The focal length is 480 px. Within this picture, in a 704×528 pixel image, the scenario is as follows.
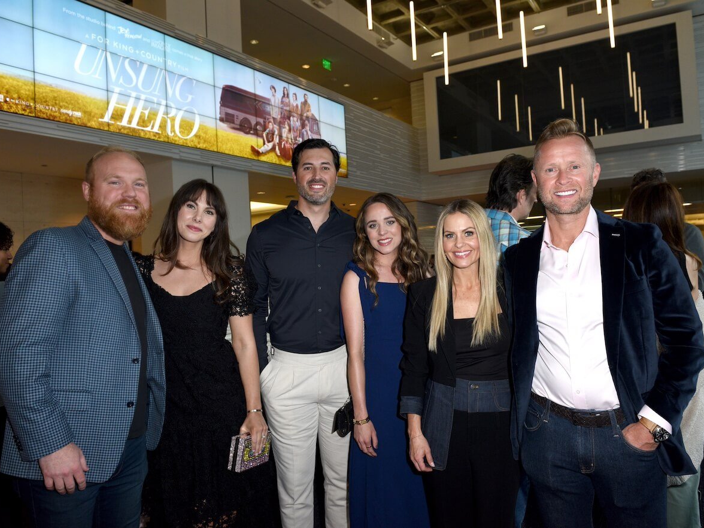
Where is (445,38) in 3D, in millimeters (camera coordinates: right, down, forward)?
(1392, -3370, 7232)

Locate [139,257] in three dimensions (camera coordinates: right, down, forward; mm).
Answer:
(-1064, -34, 2412)

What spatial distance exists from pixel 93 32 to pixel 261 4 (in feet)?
13.0

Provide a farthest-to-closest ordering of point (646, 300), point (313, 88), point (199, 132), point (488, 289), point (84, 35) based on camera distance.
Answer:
point (313, 88) → point (199, 132) → point (84, 35) → point (488, 289) → point (646, 300)

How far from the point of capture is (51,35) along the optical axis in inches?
240

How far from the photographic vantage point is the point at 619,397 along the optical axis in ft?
5.45

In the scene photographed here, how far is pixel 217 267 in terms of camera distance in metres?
2.29

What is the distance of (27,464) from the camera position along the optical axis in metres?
1.56

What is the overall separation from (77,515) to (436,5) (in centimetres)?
1209

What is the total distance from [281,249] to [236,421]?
3.12 feet

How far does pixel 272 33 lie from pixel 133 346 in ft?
34.9

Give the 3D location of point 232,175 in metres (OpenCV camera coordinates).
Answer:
(-2.16, -1.60, 8.75)

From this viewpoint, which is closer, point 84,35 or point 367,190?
point 84,35

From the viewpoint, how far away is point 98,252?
1781 mm

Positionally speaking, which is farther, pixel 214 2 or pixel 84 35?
pixel 214 2

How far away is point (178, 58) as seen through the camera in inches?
302

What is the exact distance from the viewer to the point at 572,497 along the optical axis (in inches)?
70.5

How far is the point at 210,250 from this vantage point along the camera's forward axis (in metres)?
2.34

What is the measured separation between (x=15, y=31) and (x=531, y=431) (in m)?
6.98

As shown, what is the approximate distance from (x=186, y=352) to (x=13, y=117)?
538 centimetres

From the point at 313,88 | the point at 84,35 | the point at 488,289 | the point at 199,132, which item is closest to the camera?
the point at 488,289

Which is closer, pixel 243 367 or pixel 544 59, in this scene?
pixel 243 367

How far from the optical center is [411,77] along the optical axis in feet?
45.4
